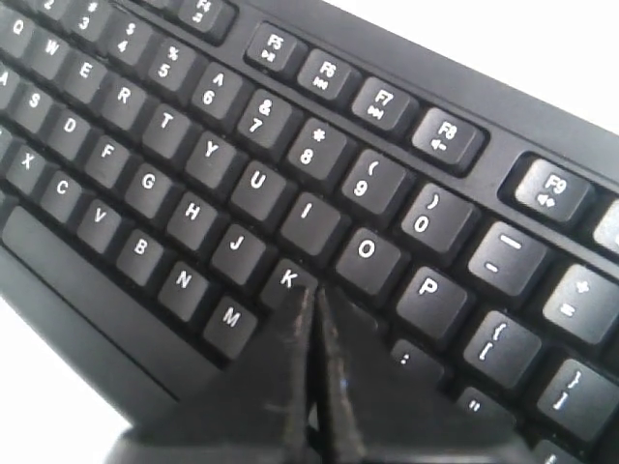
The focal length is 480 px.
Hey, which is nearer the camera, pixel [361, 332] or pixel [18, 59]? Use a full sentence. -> Of pixel [18, 59] and pixel [361, 332], the one nearer the lens is pixel [361, 332].
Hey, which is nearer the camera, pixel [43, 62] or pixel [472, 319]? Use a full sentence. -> Of pixel [472, 319] and pixel [43, 62], the one nearer the lens is pixel [472, 319].
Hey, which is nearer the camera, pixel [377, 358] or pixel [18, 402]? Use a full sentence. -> Of pixel [18, 402] and pixel [377, 358], the one nearer the lens is pixel [377, 358].
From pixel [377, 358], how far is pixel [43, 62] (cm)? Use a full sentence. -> The distance separating pixel [377, 358] and pixel [43, 62] is roughly 16.0 centimetres.
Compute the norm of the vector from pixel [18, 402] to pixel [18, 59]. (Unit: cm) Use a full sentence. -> Measured point to point, pixel [18, 402] and pixel [18, 59] are 12.9 centimetres apart.
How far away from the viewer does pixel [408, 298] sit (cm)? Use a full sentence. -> As far as I can tell, pixel [408, 298] is 12.3 centimetres from the camera.
